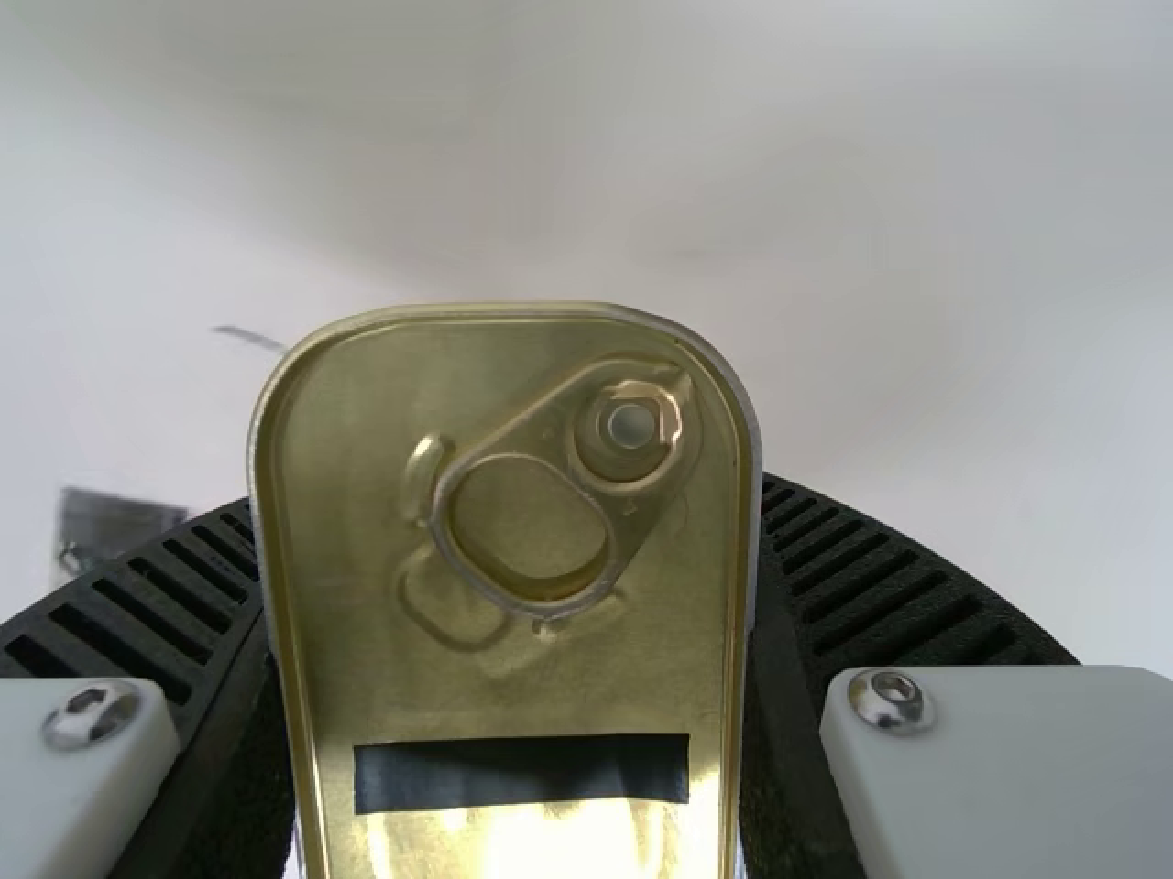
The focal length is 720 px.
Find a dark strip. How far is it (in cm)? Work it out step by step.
Position in the image: (466, 773)
Opposite edges: (356, 778), (685, 767)
Apparent span = sqrt((685 - 356)^2 + (778 - 767)^2) = 329 px
Physical span ≈ 3.8 cm
Depth = focal length * physical span / apparent span = 720 * 3.8 / 329 = 8.3 cm
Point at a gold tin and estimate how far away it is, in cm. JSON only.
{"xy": [506, 493], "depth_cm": 7.7}
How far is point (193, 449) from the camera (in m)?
0.218
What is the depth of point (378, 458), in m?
0.076
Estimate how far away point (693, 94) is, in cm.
20.6
